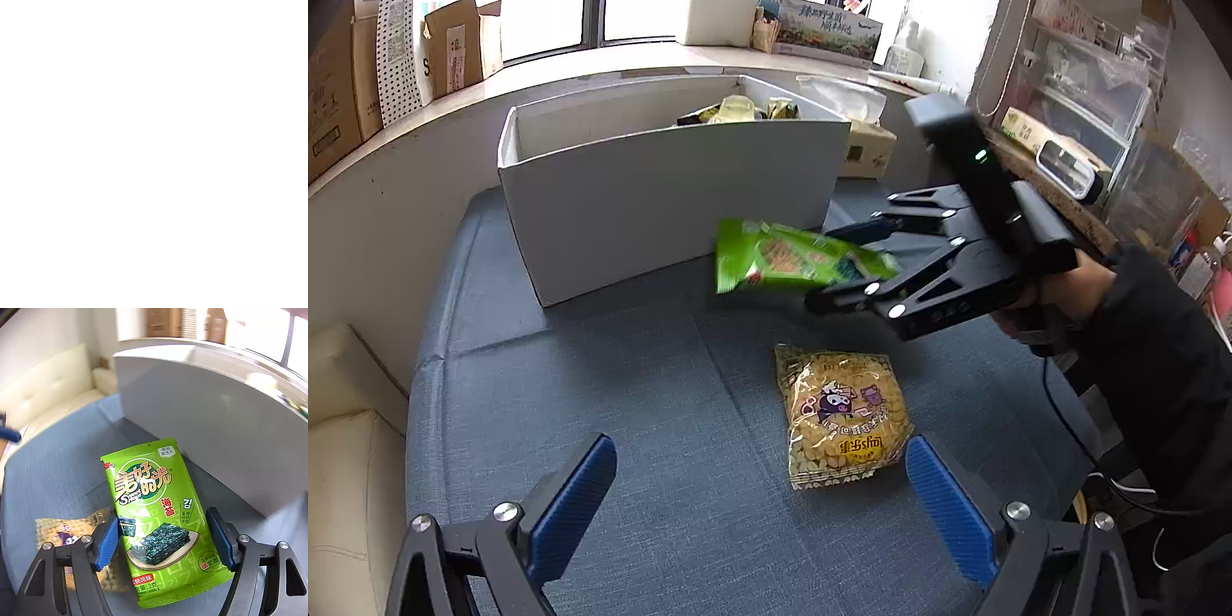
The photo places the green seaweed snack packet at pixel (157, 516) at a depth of 4.1 inches.
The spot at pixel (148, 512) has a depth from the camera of 4.2 inches.
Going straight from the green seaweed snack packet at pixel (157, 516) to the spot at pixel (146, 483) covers 1.1 inches.
